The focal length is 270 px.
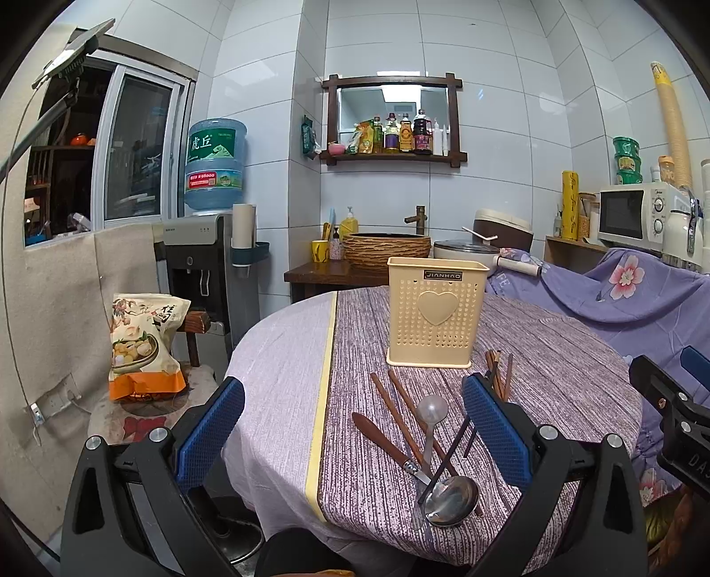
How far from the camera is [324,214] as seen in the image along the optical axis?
4.794 ft

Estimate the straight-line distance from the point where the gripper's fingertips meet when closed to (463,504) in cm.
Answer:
14.2

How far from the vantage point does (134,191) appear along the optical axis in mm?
793

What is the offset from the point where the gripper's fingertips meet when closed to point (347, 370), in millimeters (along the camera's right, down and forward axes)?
(-11, 71, 259)

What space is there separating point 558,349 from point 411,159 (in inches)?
46.30

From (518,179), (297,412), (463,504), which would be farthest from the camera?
(518,179)

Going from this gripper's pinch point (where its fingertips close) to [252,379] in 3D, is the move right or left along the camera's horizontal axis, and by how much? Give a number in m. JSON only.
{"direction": "left", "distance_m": 0.145}

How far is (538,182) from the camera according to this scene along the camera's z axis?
3.805ft

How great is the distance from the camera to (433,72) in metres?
1.098

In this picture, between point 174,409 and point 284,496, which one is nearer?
point 284,496

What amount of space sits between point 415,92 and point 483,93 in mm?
394

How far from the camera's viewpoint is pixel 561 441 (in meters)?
0.055

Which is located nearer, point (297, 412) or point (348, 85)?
point (297, 412)

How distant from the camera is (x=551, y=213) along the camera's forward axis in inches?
46.81

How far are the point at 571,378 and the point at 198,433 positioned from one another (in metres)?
0.473

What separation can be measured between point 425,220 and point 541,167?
2.550 ft

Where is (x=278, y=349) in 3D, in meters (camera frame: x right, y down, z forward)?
(-0.132, 0.087, 0.450)

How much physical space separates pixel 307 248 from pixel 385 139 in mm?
693

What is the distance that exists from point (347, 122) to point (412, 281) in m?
1.352

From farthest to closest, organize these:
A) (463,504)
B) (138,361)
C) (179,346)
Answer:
(179,346) → (138,361) → (463,504)

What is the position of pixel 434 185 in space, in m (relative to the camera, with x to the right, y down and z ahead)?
(0.419, -0.593, 1.305)

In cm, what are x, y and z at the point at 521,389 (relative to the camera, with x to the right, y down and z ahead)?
(23.4, 12.7, 31.6)

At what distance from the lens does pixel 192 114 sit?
3.053 feet

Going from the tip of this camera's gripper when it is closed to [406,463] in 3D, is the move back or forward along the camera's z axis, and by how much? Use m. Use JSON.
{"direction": "forward", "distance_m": 0.088}

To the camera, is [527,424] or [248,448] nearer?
[527,424]

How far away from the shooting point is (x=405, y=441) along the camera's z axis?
0.820 ft

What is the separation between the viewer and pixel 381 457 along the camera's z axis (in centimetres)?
22.9
